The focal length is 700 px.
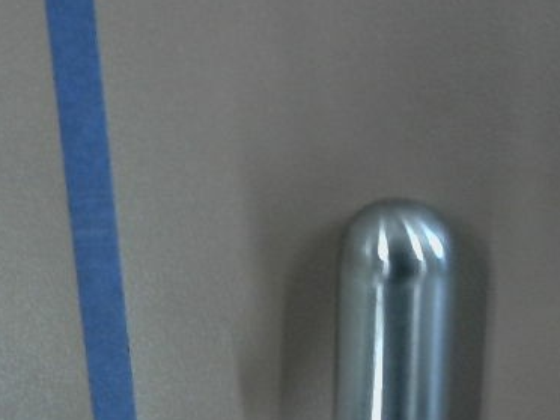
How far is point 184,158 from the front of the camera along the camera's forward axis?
0.498 ft

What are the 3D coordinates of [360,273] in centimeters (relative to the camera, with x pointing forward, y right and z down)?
(14.9, 1.7, 1.3)

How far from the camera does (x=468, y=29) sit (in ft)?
0.464

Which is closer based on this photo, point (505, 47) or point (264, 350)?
point (505, 47)

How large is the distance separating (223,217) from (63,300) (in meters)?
0.041

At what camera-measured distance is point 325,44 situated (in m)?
0.144

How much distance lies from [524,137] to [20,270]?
4.49 inches

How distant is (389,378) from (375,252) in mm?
27

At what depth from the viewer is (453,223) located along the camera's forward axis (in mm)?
154

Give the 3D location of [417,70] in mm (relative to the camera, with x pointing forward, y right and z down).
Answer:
(144, 29, -29)

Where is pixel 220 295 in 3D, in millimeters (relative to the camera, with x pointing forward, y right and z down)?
(160, -13, 19)

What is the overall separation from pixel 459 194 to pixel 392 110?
24 mm

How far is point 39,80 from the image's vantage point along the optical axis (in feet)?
0.486

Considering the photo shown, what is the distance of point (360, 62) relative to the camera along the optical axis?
0.144m

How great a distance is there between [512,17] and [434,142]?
31 mm

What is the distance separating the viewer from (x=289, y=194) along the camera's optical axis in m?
0.153

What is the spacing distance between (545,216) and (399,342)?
4.3 cm

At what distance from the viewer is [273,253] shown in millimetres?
157

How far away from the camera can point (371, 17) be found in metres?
0.142
